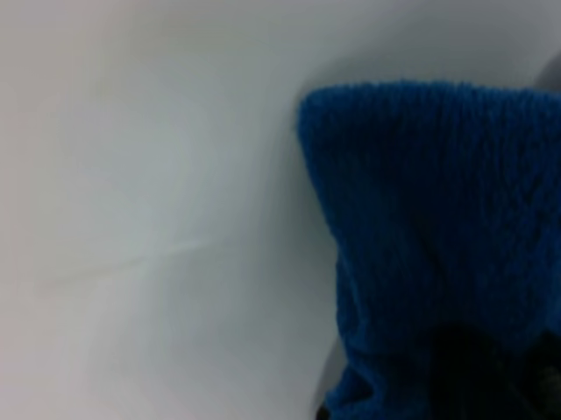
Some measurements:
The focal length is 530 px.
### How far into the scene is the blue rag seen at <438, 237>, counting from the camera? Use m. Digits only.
0.109

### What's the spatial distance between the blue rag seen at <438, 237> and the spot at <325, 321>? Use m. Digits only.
0.037

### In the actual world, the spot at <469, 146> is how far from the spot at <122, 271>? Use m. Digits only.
0.080

